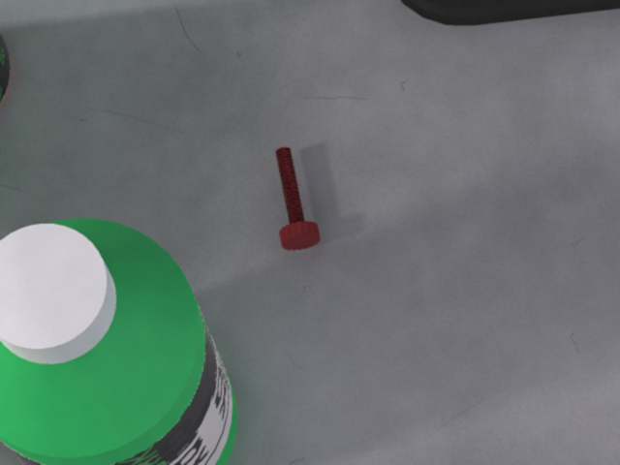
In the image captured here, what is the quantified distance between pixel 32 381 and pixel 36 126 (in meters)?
0.16

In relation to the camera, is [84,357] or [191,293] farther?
[191,293]

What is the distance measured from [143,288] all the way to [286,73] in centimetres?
15.3

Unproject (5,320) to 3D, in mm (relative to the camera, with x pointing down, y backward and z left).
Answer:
(20, -402, 69)

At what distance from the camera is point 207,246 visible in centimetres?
54.6

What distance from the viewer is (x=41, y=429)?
16.83 inches

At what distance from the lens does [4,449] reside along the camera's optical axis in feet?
1.73

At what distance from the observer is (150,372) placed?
0.43 metres

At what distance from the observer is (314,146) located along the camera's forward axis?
55.5 cm

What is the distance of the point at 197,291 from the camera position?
1.776ft

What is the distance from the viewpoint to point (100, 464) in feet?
1.45

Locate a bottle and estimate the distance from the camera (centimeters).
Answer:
(107, 353), 41.8 centimeters

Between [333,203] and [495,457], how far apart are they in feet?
0.30

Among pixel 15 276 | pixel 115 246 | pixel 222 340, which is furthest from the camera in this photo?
pixel 222 340

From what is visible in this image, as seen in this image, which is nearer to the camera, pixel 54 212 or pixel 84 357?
pixel 84 357

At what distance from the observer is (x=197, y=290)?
0.54 meters

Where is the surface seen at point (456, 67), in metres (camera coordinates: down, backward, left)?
(-0.052, -0.561, -0.046)

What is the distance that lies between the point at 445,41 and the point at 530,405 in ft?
0.40
